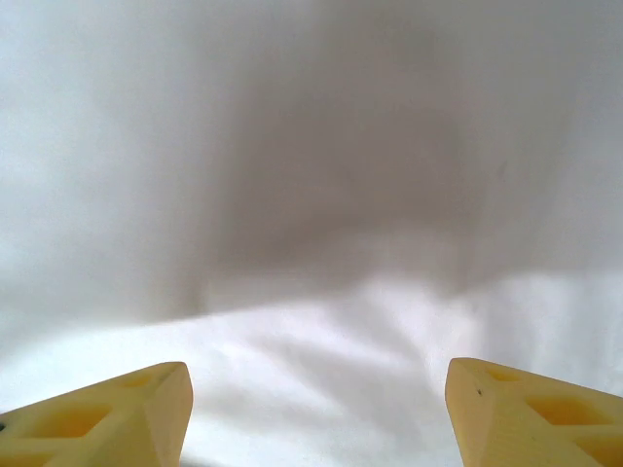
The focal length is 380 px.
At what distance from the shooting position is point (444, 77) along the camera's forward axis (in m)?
0.109

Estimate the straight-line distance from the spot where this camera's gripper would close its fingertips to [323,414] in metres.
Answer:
0.049

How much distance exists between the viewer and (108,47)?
0.108 m

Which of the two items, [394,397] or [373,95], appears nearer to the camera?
[373,95]

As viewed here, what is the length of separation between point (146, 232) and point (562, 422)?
0.117 metres

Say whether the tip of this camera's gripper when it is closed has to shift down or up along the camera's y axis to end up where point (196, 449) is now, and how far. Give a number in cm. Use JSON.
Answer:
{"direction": "down", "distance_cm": 4.4}

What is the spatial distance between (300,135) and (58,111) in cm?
7.2

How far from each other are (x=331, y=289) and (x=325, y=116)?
0.177 feet

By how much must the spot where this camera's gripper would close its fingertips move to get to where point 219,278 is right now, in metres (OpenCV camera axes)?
(-0.032, -0.021, 0.030)

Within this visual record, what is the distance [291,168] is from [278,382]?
0.240 ft

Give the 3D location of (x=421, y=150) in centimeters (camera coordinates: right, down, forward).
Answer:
(3.2, -2.5, 11.3)

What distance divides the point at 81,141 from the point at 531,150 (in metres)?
0.136

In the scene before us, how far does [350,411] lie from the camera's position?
133mm

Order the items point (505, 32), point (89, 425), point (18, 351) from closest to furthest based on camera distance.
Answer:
point (89, 425), point (505, 32), point (18, 351)

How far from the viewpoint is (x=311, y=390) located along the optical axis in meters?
0.131

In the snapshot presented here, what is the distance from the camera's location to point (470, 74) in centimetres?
10.8

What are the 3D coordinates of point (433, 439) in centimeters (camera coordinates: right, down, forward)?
(4.3, 7.4, 13.5)

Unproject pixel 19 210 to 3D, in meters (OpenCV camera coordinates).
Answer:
(-0.093, -0.007, 0.119)

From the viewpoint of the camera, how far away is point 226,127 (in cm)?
11.3

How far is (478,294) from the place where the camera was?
0.123 metres

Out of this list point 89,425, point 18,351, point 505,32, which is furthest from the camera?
point 18,351

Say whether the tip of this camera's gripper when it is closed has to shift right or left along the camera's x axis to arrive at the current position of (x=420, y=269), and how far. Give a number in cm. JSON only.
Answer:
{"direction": "right", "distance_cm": 3.3}

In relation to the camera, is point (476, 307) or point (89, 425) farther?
point (476, 307)

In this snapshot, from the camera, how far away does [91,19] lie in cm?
10.6

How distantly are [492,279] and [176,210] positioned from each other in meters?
0.103

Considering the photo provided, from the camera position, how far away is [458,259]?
0.395ft
